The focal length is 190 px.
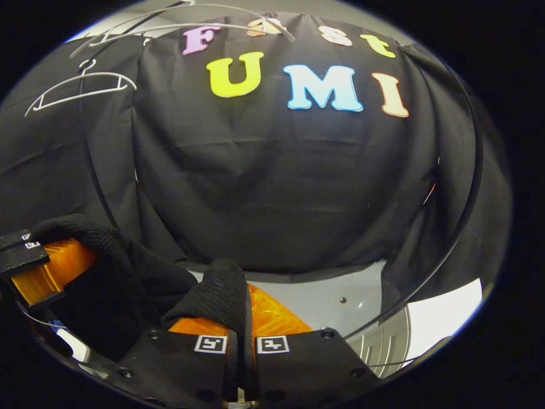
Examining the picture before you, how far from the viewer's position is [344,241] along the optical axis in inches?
38.38

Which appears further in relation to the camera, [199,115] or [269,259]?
[269,259]

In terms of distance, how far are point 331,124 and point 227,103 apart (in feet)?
1.522

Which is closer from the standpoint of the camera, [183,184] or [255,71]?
[255,71]

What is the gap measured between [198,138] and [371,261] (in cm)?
145.4

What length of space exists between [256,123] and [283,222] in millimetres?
536

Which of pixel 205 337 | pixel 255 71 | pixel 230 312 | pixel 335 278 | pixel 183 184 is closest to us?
pixel 205 337

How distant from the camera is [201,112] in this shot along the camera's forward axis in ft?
2.255

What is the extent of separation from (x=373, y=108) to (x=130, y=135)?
1.237m

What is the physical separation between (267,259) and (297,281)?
0.931ft

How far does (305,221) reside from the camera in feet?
2.888

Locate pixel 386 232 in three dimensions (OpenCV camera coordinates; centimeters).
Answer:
(73.9, 19.0, 98.4)

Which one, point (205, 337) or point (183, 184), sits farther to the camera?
point (183, 184)

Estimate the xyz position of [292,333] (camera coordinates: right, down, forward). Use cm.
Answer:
(1.3, 7.1, 6.9)

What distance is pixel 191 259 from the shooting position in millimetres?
1028

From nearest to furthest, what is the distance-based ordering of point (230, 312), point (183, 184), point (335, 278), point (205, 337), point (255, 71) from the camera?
point (205, 337) → point (230, 312) → point (255, 71) → point (183, 184) → point (335, 278)

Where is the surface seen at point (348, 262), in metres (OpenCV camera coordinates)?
(0.531, 0.435, 1.110)

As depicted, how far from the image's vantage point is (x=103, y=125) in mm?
493

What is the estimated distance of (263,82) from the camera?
0.647 m

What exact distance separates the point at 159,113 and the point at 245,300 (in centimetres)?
97.7

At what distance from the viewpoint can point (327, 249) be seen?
0.981m

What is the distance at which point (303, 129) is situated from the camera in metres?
0.720

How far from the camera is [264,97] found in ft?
2.205
